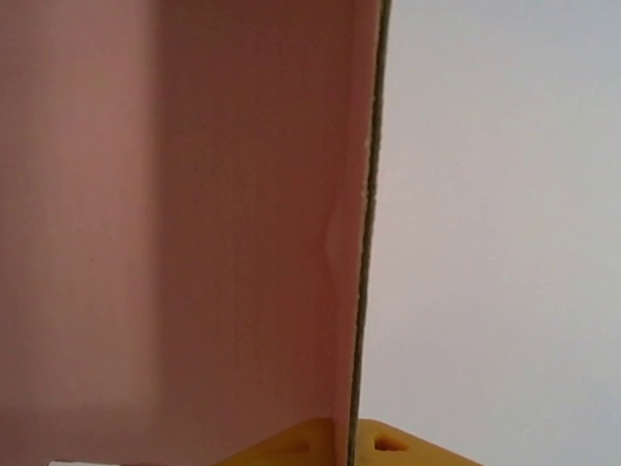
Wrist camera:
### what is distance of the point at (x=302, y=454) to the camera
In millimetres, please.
Close to 76 millimetres.

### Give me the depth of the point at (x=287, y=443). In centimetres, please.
I'd say 8.0 centimetres.

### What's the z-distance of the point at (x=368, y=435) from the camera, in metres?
Around 0.080 metres.

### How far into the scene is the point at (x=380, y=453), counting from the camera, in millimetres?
It's about 74 millimetres away.

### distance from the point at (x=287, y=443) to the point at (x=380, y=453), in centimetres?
Around 1.5 centimetres, point to point.

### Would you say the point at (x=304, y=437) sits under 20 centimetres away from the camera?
Yes.

